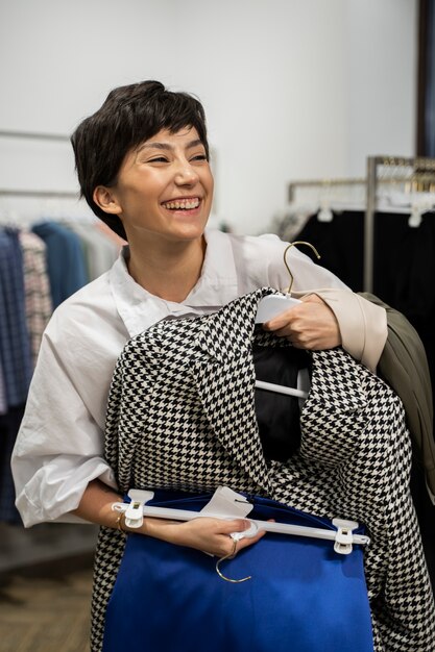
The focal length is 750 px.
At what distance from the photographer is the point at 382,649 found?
49.3 inches

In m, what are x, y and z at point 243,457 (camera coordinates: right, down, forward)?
(0.04, 0.20, 1.16)

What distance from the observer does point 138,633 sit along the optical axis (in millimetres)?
1204

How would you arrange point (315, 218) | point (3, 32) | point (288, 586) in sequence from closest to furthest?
point (288, 586) → point (315, 218) → point (3, 32)

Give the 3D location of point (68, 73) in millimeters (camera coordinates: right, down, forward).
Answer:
(-760, -1289, 3824)

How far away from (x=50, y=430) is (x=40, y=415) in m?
0.04

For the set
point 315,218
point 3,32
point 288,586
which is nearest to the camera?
point 288,586

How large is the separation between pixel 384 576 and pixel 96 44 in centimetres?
340

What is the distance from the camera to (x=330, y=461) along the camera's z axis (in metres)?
1.17

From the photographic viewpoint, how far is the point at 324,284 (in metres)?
1.42

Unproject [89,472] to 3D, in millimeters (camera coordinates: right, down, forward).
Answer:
(-224, 256, 1310)

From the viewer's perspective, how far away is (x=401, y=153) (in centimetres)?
374

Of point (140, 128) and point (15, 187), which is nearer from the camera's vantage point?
point (140, 128)

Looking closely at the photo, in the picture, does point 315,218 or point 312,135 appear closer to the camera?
point 315,218

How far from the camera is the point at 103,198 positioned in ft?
4.44

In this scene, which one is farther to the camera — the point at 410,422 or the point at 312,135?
the point at 312,135

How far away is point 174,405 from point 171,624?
1.14 feet

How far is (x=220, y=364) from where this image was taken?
1.13 metres

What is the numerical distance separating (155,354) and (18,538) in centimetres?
252

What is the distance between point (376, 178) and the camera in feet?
8.53

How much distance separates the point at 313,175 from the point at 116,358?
2.64 meters

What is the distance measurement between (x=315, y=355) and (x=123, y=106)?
53 cm

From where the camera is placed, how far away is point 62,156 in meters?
3.83
